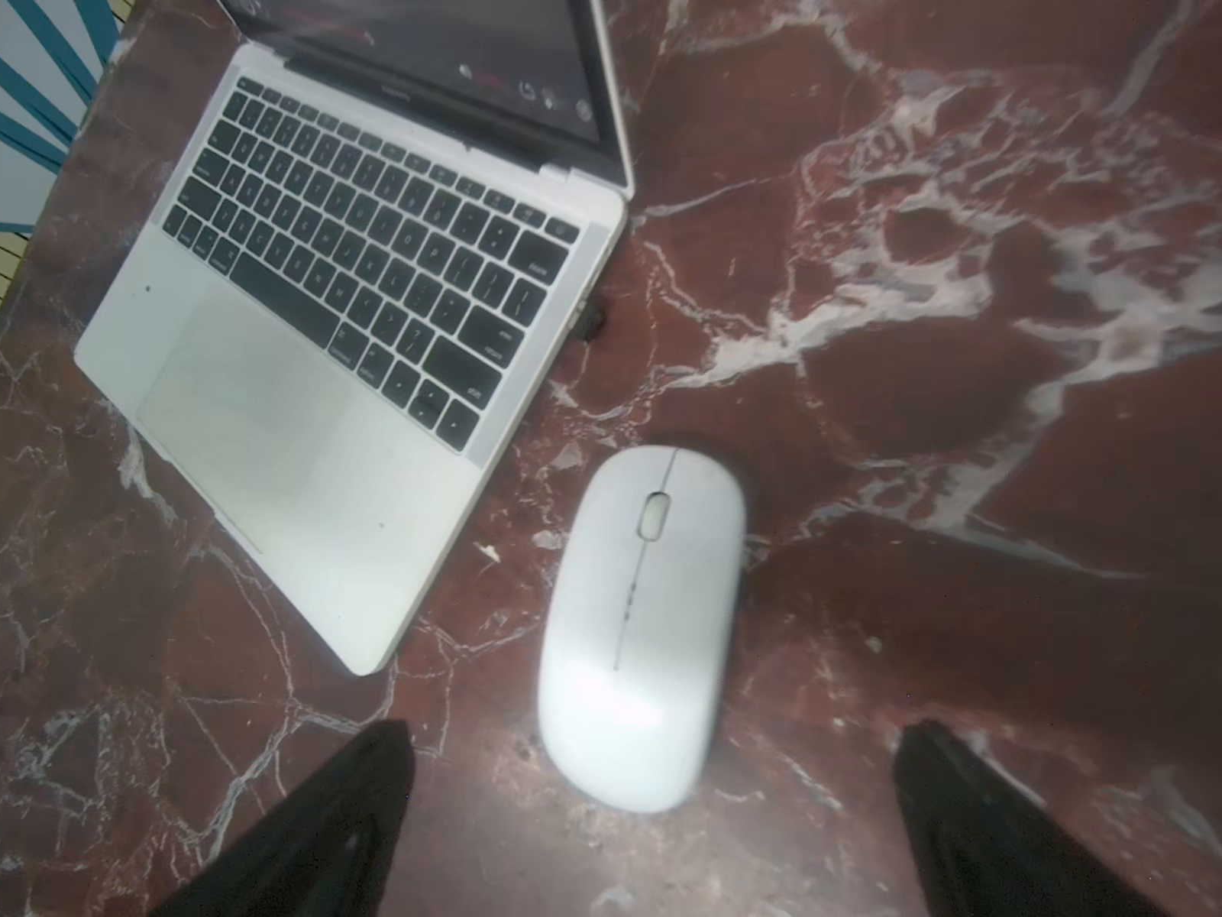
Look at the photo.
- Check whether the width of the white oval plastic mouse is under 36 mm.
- no
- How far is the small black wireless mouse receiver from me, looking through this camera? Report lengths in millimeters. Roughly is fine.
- about 204 mm
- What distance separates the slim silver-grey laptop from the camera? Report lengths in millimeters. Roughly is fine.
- about 256 mm
